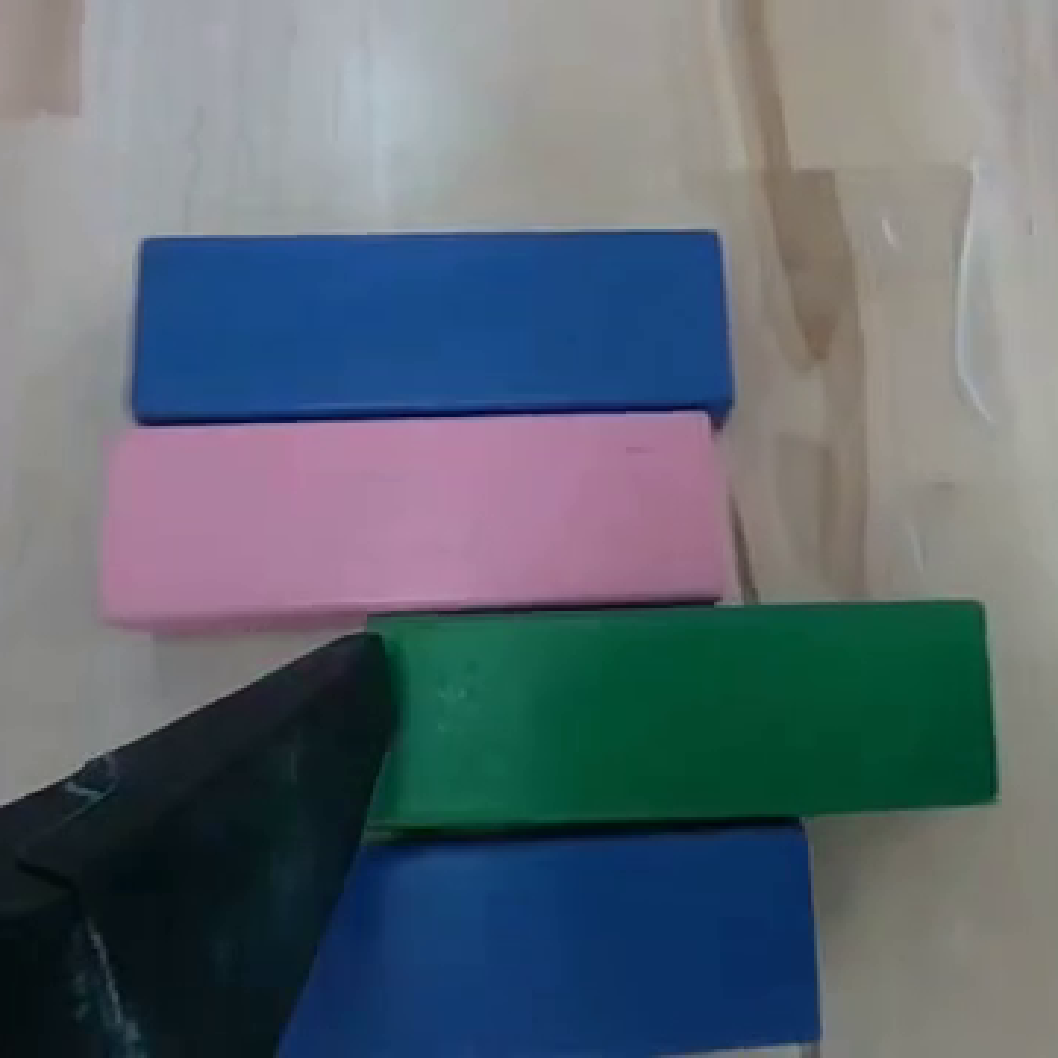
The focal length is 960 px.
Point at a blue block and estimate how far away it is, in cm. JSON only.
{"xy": [551, 321], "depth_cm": 12.1}
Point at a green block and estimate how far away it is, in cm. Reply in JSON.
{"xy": [742, 709], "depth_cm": 11.3}
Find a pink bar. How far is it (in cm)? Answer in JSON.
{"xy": [283, 527], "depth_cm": 11.3}
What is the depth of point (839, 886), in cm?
12.3
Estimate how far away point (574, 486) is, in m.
0.117
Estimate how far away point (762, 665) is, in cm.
11.4
